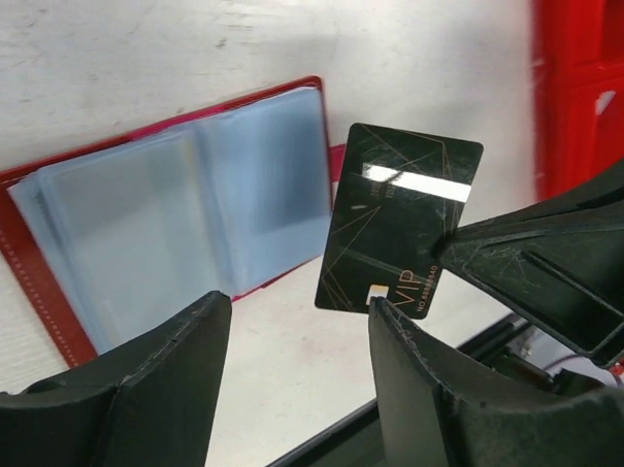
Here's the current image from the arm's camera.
If something struck the card holder at pixel (178, 215) on its right as seen in the photo, would the card holder at pixel (178, 215) move toward the middle or the edge of the frame?
the edge
The card holder at pixel (178, 215) never gets reached by a sideways scan starting at the image centre if the scan goes which way, left or right?
right
